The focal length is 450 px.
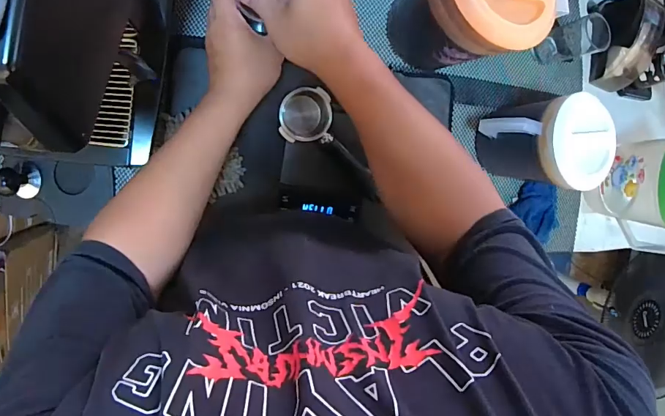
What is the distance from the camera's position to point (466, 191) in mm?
435

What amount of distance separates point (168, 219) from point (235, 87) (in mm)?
164

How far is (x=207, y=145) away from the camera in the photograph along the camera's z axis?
1.510 ft

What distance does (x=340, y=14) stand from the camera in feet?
1.371

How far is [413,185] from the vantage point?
437mm

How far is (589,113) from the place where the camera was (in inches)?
20.70

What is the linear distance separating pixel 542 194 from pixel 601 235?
0.239m

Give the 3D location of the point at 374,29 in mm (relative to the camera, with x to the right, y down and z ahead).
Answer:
(73, -280, 676)

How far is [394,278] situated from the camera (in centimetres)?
36.7

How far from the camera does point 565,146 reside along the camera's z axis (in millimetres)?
527

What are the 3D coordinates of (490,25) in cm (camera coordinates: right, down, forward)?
(18.4, -19.4, 45.4)

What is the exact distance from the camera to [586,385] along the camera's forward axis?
0.231 meters

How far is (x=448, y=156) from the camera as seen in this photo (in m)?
0.433

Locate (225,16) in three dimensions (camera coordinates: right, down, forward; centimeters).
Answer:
(-11.8, -21.8, 46.9)
